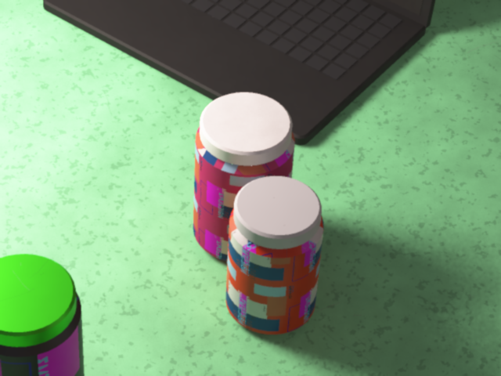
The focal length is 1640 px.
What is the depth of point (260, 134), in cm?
126.6
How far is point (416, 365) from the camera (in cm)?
127.3
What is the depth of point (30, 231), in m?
1.356
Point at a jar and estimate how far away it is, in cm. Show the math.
Location: (274, 254)
Opposite edges: (270, 334), (279, 176)
Size in the image = √((279 - 270)² + (334 - 176)²) = 158 px
True size ≈ 12.7 cm
Depth = focal length × true size / size in the image = 1640 × 12.7 / 158 = 131.8 cm
